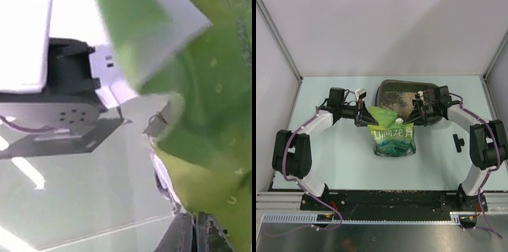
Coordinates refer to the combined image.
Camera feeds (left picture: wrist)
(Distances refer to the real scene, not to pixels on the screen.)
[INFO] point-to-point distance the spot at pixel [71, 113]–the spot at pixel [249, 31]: 38 centimeters
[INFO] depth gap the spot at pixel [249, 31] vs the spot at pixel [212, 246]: 10 centimeters
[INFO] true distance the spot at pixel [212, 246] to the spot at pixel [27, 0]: 35 centimeters
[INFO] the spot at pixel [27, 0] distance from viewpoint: 41 centimeters
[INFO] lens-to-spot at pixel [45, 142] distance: 98 centimeters
